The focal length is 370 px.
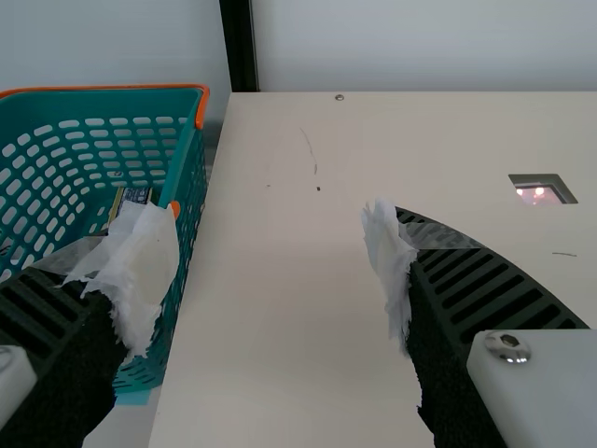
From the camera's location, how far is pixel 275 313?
0.321 m

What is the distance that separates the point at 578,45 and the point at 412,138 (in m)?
0.328

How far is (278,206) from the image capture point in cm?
40.3

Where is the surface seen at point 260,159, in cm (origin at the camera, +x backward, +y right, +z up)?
(-45.5, -4.7, 7.4)

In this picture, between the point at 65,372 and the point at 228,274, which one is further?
the point at 228,274

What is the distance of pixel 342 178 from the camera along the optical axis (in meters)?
0.432

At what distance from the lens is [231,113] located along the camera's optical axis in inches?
20.57

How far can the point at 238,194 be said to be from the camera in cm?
41.5

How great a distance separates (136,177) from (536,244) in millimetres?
545

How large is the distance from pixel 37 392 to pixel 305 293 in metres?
0.275

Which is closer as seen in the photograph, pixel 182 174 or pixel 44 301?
pixel 44 301

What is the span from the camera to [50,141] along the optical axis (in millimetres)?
501

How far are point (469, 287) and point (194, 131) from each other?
367 millimetres

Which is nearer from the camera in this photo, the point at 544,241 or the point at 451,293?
the point at 451,293

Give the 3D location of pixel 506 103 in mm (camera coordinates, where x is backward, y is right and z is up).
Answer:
(-545, 313, 174)

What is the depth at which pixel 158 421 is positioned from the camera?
266mm

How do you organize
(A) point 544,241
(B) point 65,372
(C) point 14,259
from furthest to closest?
(C) point 14,259 → (A) point 544,241 → (B) point 65,372

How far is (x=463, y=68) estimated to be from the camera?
0.580 m

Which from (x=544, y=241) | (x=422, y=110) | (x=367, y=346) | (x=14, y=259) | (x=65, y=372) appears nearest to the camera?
(x=65, y=372)

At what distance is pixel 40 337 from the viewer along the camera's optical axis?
0.246 ft

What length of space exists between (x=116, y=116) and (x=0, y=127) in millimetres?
129

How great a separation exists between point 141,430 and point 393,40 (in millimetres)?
585

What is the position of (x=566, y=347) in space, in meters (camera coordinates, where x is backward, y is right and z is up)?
(-0.064, 0.048, -0.023)
